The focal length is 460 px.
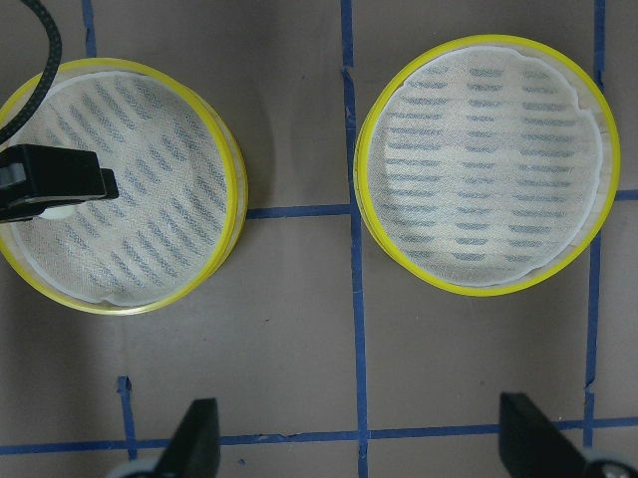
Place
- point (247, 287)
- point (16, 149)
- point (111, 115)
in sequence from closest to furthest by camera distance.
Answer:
point (16, 149), point (111, 115), point (247, 287)

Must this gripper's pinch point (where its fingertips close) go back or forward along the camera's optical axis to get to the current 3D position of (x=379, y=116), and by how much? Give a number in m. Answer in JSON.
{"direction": "forward", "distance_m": 0.247}

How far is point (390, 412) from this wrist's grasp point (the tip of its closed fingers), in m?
0.352

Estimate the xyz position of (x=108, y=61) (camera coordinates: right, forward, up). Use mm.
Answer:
(-176, 382, 147)

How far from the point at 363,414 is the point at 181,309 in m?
0.217

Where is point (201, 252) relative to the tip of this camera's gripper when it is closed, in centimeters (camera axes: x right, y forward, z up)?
(-12.3, 27.1, 4.5)

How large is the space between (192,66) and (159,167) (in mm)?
103

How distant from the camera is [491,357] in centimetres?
47.7

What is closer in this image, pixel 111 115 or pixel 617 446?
pixel 111 115

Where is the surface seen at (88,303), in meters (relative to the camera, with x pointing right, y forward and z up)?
(-0.209, 0.415, -0.058)

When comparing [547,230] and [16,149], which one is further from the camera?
[547,230]

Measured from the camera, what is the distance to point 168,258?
0.427 m

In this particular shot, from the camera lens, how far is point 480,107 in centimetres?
42.2

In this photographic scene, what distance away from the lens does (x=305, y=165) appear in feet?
1.481

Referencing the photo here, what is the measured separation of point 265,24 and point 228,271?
0.238 meters

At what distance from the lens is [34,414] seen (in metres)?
0.486

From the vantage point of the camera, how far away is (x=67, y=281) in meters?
0.416

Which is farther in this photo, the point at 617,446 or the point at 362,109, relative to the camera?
the point at 617,446

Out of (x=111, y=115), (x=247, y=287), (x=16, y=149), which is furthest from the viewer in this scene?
(x=247, y=287)

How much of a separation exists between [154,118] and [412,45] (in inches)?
9.78

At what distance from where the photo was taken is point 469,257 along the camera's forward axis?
17.35 inches

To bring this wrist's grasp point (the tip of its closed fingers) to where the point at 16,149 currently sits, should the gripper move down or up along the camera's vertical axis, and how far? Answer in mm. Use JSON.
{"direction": "up", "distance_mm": 103}

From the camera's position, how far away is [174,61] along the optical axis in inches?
17.17

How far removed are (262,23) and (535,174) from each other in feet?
0.954

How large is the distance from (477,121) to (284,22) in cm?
20.1

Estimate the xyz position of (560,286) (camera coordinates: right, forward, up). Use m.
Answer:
(0.243, 0.469, -0.048)

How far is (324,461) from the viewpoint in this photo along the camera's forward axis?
0.492 metres
